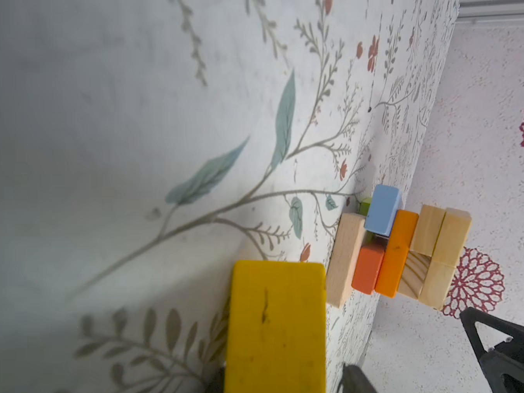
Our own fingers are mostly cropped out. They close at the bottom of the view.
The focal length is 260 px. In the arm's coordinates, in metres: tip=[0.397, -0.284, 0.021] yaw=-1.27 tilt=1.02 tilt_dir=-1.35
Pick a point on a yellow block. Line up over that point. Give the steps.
Yellow block: at (275, 370)
Going straight down, the gripper lands at: (242, 352)
Error right in the image ≈ -0.011 m, after correcting for the viewing angle (in raw pixels, the point is right of the landing spot)
Error up in the image ≈ 0.020 m, after correcting for the viewing angle (in raw pixels, the point is below the landing spot)
Image right, in the arm's axes = (cos(yaw), sin(yaw)) = (cos(-1.27), sin(-1.27)) = (0.296, -0.955)
Image up, in the arm's axes = (-sin(yaw), cos(yaw)) = (0.955, 0.296)
Move = error right × image right + error up × image up = -0.011 × (0.296, -0.955) + 0.020 × (0.955, 0.296) = (0.016, 0.016) m
New position = tip + move = (0.397, -0.284) + (0.016, 0.016) = (0.413, -0.268) m
Length of the move = √(0.016² + 0.016²) = 0.023 m
Lined up before moving (within 0.02 m)? 0.023 ≥ 0.02, so no
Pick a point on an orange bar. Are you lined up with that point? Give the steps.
Orange bar: at (405, 222)
Going straight down, the gripper lands at: (242, 352)
Error right in the image ≈ 0.128 m
Error up in the image ≈ 0.005 m
Image right, in the arm's axes = (cos(yaw), sin(yaw)) = (cos(-1.27), sin(-1.27)) = (0.296, -0.955)
Image up, in the arm's axes = (-sin(yaw), cos(yaw)) = (0.955, 0.296)
Move = error right × image right + error up × image up = 0.128 × (0.296, -0.955) + 0.005 × (0.955, 0.296) = (0.043, -0.121) m
New position = tip + move = (0.397, -0.284) + (0.043, -0.121) = (0.440, -0.405) m
Length of the move = √(0.043² + (-0.121)²) = 0.128 m
Lined up (within 0.02 m)? 0.128 ≥ 0.02, so no
